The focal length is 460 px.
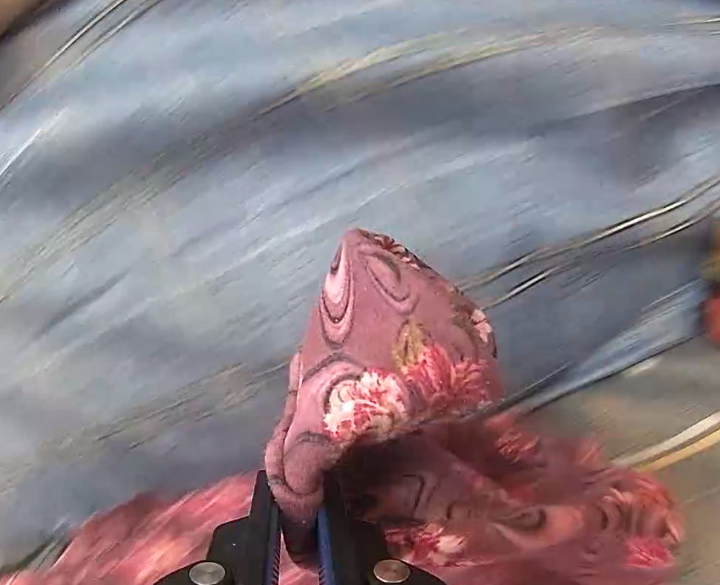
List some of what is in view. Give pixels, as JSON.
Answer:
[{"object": "floral garment", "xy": [378, 369]}]

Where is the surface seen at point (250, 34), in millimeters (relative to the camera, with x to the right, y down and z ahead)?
(-60, -163, 247)

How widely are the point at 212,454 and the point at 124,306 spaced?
0.131m

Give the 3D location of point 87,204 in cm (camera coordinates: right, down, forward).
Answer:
(-18.3, -6.7, 27.2)

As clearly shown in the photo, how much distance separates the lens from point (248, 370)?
301 mm

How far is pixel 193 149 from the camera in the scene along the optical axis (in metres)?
0.265

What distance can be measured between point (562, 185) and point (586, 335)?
10.7 centimetres

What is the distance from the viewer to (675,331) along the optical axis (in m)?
0.295

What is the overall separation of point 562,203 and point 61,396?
39.7 cm

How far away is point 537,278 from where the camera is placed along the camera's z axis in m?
0.285

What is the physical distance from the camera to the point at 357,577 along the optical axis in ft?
0.234

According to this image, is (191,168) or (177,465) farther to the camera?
(177,465)

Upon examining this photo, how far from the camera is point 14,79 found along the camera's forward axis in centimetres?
24.2

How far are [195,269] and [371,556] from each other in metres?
0.245

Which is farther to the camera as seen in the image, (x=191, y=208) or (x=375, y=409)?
(x=191, y=208)

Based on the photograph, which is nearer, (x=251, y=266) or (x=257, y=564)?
(x=257, y=564)

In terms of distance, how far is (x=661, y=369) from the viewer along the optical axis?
0.902ft

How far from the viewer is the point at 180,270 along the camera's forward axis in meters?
0.286
